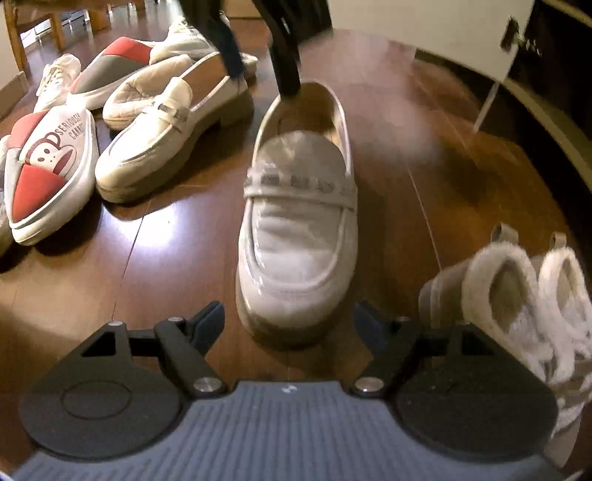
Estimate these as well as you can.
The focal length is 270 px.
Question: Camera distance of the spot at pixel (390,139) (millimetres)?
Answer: roughly 342 mm

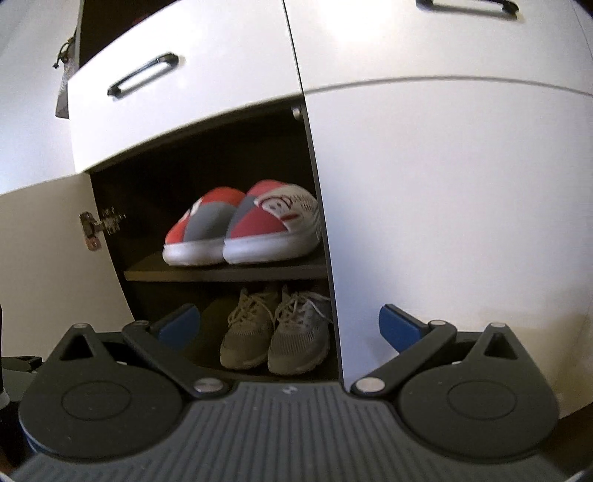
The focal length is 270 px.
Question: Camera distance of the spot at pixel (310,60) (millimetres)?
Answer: roughly 227 mm

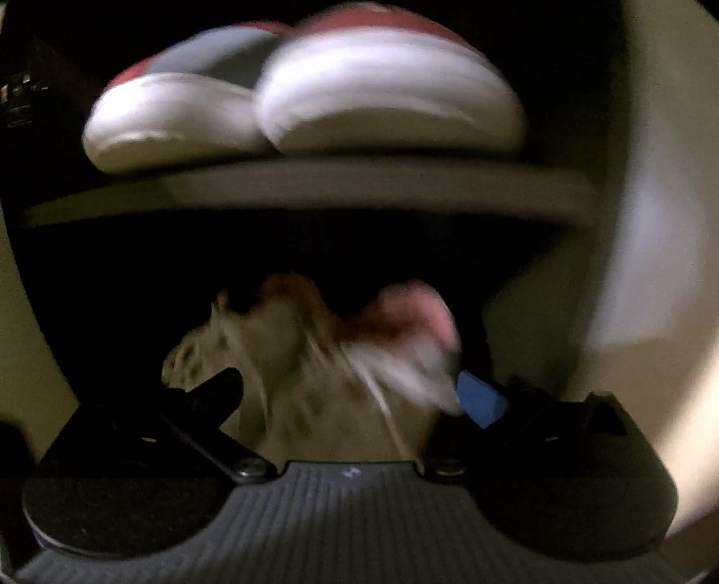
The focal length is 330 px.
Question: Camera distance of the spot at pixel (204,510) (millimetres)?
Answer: roughly 44 mm

